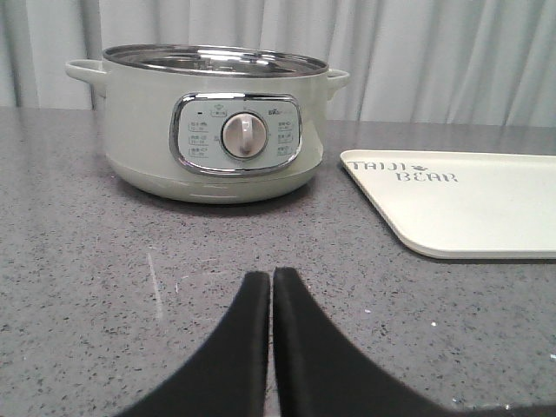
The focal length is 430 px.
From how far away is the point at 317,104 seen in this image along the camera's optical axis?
1.402 ft

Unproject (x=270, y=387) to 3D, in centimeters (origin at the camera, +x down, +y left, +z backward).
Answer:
(10.8, -0.1, -23.4)

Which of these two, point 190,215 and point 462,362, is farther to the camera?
point 190,215

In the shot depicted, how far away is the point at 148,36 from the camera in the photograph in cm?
73.8

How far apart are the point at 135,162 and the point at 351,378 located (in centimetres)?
36.5

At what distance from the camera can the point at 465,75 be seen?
82.9 cm

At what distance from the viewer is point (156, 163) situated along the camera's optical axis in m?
0.389

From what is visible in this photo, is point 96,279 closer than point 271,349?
No

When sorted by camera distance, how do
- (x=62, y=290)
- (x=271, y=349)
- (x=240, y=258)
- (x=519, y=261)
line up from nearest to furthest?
1. (x=271, y=349)
2. (x=62, y=290)
3. (x=240, y=258)
4. (x=519, y=261)

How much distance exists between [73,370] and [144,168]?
0.662 feet

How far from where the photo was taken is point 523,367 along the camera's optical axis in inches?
10.20

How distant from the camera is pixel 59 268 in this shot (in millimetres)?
319

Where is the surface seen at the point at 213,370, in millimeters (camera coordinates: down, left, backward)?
(30, 9, -70)

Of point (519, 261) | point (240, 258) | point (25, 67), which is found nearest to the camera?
point (240, 258)

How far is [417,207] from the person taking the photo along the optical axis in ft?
1.498

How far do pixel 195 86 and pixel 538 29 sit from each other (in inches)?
29.69

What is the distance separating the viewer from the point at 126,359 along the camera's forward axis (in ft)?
0.800

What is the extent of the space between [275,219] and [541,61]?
0.724 m

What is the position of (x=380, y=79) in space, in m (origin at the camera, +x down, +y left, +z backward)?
(-0.207, -0.210, -0.811)

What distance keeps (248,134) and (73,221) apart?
176 mm

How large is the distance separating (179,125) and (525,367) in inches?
11.89

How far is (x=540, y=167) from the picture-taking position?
2.009ft
